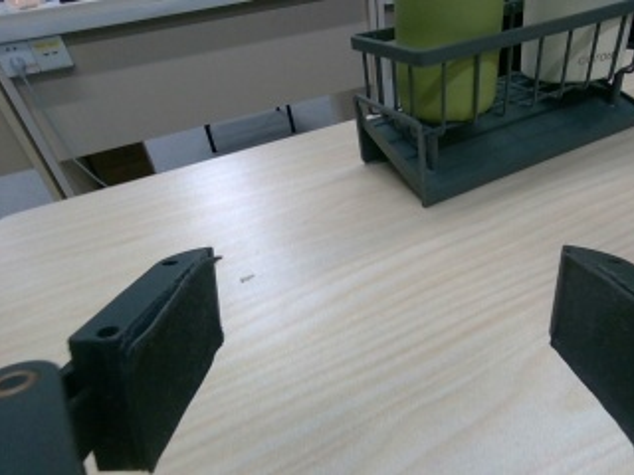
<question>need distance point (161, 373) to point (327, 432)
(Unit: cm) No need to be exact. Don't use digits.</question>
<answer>Twelve centimetres</answer>
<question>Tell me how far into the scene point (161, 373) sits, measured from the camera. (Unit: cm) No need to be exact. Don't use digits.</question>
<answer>Eight centimetres</answer>
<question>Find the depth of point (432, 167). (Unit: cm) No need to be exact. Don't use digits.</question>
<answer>Thirty-one centimetres</answer>
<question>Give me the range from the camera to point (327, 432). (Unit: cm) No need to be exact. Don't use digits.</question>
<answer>Eighteen centimetres</answer>
